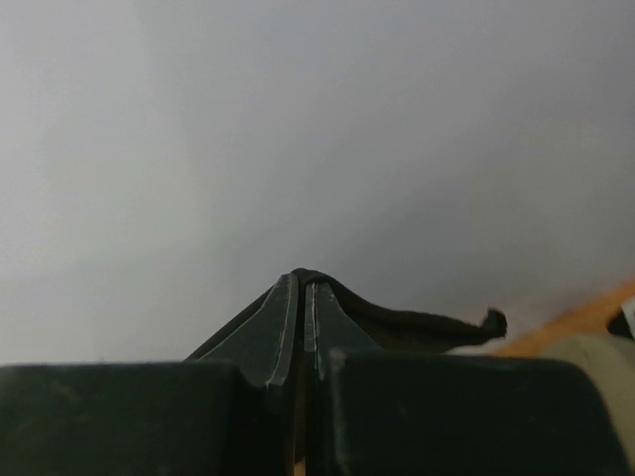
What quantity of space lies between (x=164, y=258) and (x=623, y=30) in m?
0.497

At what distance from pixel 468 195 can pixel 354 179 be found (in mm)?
120

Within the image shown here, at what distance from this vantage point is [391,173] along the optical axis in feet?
1.415

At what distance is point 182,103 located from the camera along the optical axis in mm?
383

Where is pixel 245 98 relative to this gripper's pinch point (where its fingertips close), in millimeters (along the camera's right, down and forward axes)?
(-59, -142, 231)

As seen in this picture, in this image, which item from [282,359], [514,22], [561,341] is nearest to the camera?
[282,359]

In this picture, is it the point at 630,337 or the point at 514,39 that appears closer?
the point at 514,39

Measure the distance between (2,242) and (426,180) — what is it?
497mm

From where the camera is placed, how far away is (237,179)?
437 mm

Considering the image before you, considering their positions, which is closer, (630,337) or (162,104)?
(162,104)

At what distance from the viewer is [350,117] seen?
39.1 centimetres

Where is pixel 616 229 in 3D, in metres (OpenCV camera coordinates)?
(0.328, -0.009, 0.477)

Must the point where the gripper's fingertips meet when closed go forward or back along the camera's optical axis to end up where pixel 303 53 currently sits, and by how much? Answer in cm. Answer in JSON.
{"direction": "forward", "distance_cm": 20.5}

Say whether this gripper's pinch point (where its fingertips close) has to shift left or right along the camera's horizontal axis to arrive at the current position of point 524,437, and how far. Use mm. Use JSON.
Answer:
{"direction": "right", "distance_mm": 21}

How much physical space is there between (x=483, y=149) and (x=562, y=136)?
71 mm

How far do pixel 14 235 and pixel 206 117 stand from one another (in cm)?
29.4

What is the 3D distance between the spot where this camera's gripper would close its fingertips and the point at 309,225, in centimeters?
32.8

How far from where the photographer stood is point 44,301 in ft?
1.850

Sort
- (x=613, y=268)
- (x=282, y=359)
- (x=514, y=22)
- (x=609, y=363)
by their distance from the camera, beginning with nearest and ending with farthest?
(x=282, y=359) → (x=514, y=22) → (x=609, y=363) → (x=613, y=268)

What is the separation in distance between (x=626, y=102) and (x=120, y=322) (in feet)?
2.093

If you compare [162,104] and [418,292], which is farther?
[418,292]

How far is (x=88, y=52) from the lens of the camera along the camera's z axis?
353 mm

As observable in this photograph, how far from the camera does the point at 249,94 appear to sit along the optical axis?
378mm

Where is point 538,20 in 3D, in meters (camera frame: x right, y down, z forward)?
(0.173, -0.171, 0.338)

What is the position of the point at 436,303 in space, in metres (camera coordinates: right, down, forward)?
(0.153, 0.084, 0.559)

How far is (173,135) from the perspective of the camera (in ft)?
1.326

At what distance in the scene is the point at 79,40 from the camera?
1.138 feet
